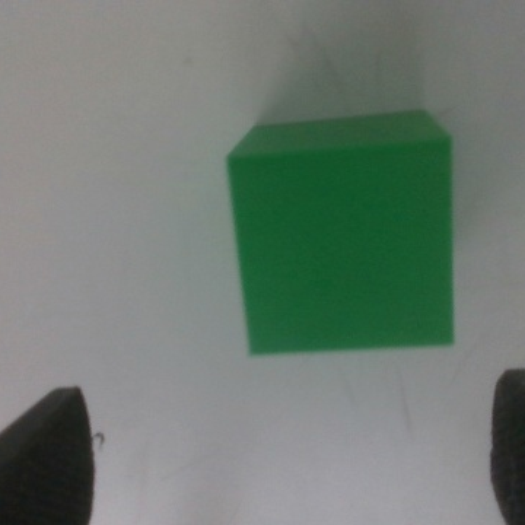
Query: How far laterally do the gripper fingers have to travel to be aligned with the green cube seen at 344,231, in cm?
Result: Right 1.1 centimeters.
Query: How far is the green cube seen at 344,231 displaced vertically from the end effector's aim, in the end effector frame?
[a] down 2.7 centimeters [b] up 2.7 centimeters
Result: b
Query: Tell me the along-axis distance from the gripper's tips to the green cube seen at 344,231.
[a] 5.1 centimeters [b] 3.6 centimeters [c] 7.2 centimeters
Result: b
